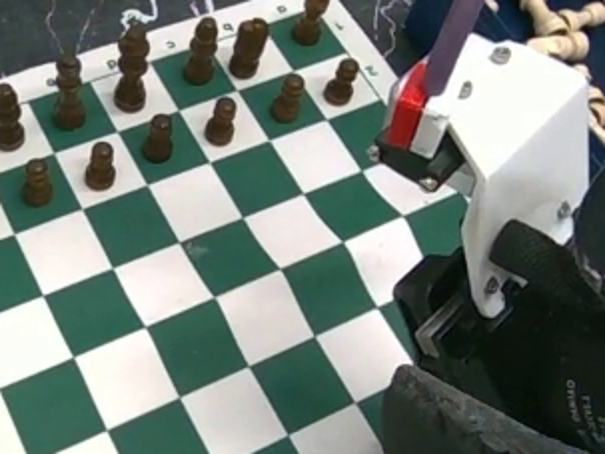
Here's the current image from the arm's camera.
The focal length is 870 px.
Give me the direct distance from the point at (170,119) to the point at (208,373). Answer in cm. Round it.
approximately 13 cm
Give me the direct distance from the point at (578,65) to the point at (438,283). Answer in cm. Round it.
approximately 30 cm
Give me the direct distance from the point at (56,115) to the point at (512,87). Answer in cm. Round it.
approximately 26 cm
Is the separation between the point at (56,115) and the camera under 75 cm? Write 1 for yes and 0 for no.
1
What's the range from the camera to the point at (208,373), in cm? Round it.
approximately 40 cm
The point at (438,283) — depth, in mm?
approximately 289 mm
